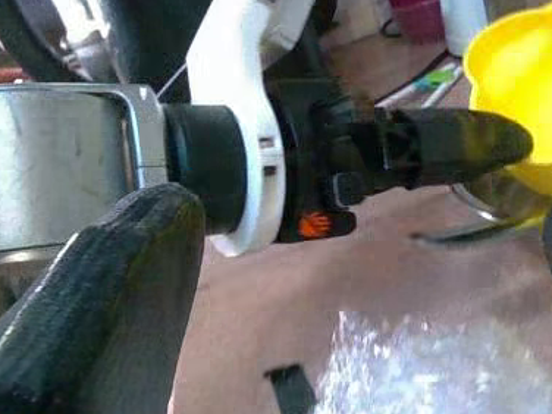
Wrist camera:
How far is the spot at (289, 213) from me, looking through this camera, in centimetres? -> about 20.4 cm
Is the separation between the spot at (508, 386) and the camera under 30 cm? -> yes
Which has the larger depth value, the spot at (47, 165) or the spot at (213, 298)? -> the spot at (213, 298)
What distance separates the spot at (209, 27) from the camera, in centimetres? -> about 22.4 cm
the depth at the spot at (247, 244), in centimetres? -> about 20.4 cm
